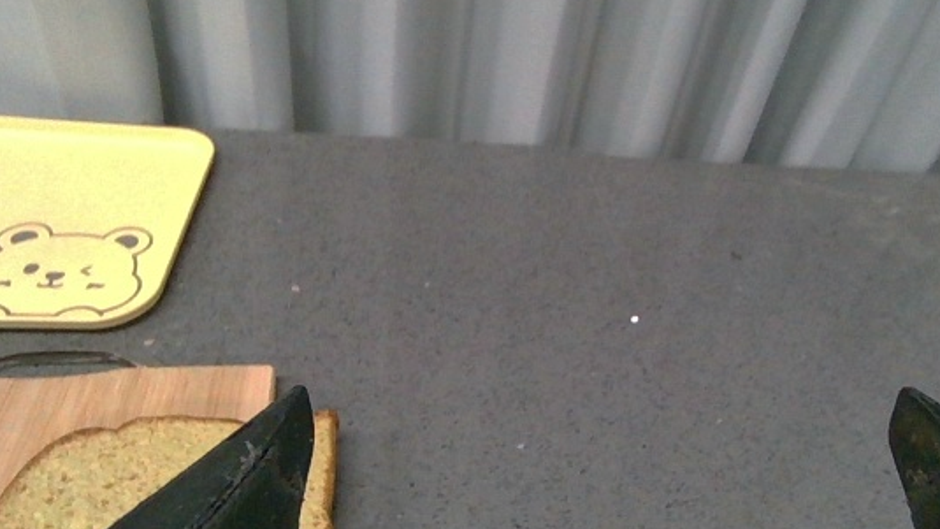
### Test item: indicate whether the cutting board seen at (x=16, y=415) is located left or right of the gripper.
left

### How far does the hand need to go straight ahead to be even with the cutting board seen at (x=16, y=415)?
~18.8 cm

